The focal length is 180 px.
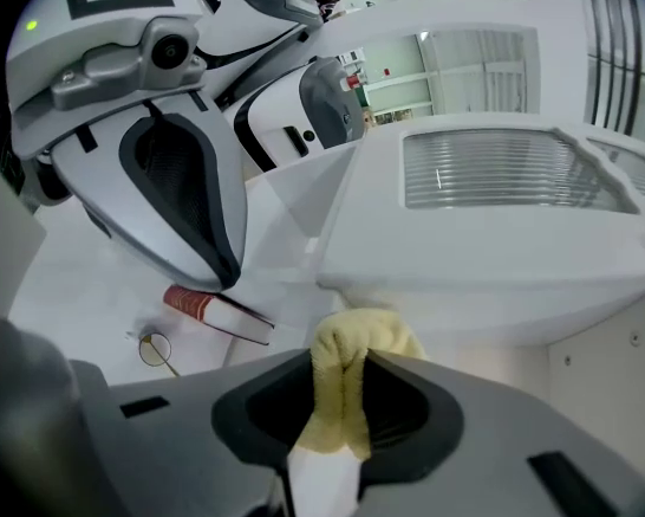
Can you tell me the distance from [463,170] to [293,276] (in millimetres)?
190

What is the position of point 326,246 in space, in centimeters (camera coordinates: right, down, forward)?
(0.3, -0.9, 14.2)

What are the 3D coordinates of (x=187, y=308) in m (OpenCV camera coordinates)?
(-0.253, 0.090, 0.289)

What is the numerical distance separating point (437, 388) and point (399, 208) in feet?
0.40

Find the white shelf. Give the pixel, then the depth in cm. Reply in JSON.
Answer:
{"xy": [496, 299], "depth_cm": 8.6}

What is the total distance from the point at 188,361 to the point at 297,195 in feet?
1.89

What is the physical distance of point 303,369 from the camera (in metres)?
0.09

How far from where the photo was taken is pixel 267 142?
0.78 meters

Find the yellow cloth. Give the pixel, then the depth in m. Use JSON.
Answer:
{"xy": [353, 373], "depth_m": 0.092}

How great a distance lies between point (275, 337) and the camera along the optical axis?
40.0cm

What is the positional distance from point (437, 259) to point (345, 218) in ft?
0.28

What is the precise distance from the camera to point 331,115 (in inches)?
24.84

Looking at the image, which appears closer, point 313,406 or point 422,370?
point 422,370

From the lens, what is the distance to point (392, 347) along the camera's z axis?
0.11 meters

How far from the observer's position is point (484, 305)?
0.314 ft

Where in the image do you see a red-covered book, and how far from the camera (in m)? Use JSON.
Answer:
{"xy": [207, 309], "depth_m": 0.271}

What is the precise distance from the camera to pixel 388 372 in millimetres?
71

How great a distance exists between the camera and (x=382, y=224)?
129 millimetres

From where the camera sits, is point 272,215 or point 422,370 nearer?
point 422,370

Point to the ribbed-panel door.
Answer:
(502, 169)

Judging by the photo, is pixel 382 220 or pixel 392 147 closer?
pixel 382 220
